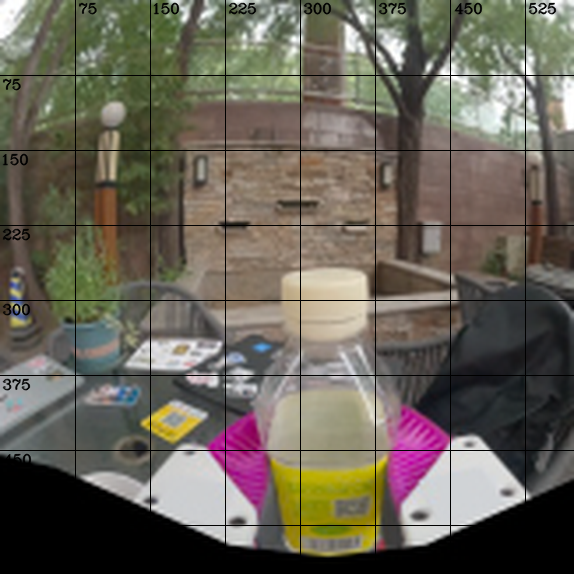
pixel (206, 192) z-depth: 313 cm
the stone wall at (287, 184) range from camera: 326 cm
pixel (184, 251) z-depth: 321 cm
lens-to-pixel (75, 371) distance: 57 cm
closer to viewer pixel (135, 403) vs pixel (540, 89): Pixel (135, 403)
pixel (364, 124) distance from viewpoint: 326 cm
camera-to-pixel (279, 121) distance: 310 cm
